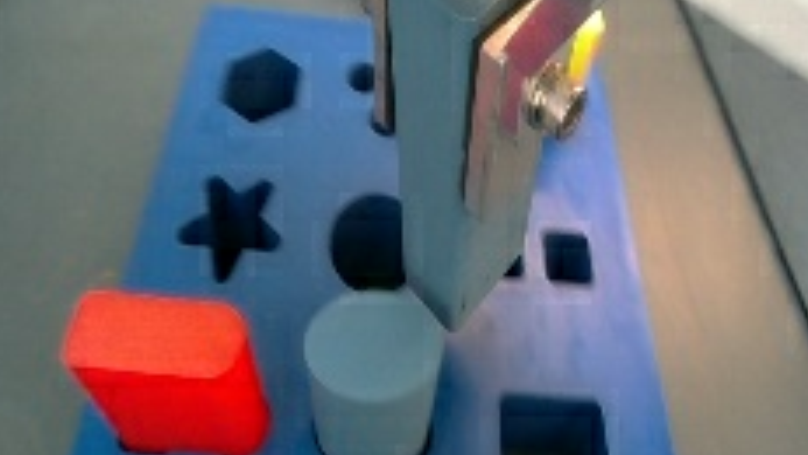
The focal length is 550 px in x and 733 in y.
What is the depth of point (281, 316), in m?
0.23
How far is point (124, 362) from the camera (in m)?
0.16
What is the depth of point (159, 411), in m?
0.18
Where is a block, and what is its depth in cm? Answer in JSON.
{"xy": [166, 376], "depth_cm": 16.2}
